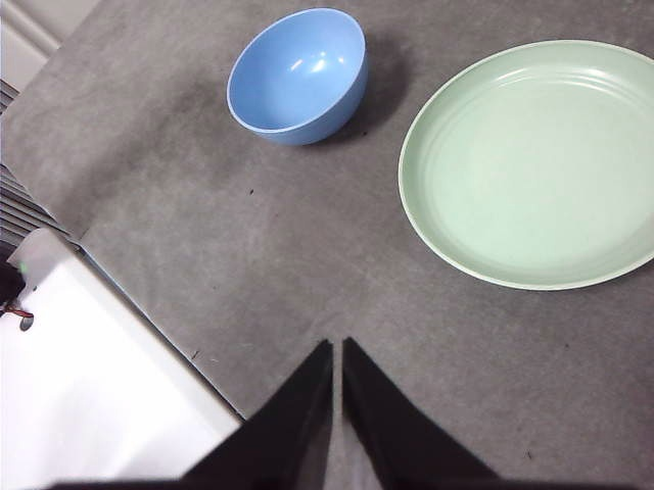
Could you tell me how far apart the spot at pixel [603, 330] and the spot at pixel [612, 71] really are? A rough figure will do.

The spot at pixel [603, 330] and the spot at pixel [612, 71] are 19 centimeters apart.

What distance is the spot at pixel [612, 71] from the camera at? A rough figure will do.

From the viewpoint of this photo, the spot at pixel [612, 71] is 34 centimeters away.

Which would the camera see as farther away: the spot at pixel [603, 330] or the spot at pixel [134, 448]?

Depth comparison of the spot at pixel [603, 330] and the spot at pixel [134, 448]: the farther is the spot at pixel [134, 448].

